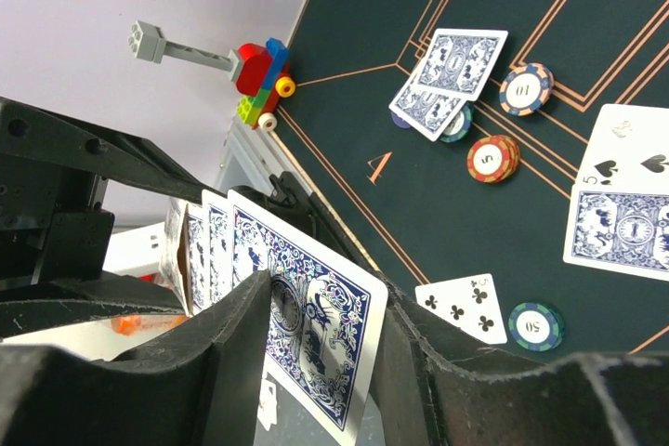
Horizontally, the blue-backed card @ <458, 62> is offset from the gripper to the right.
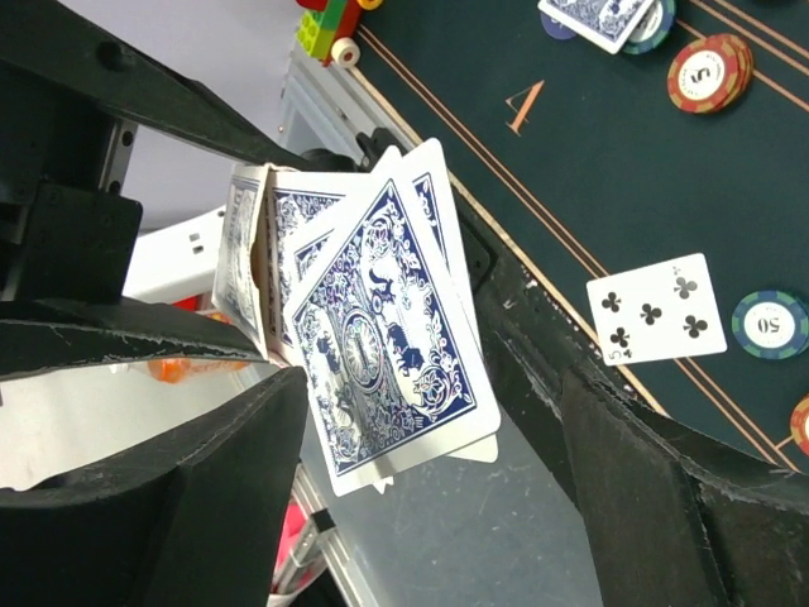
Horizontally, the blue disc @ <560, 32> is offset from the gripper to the right.
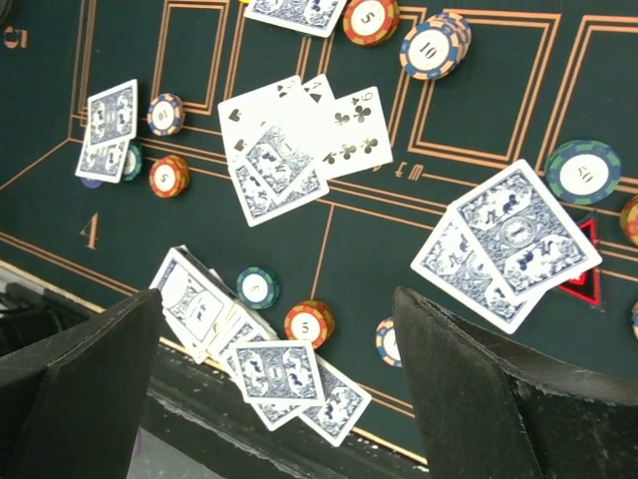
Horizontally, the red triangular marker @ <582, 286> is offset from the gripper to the right.
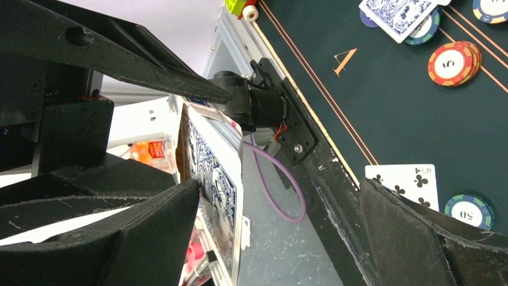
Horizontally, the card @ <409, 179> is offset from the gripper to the right.
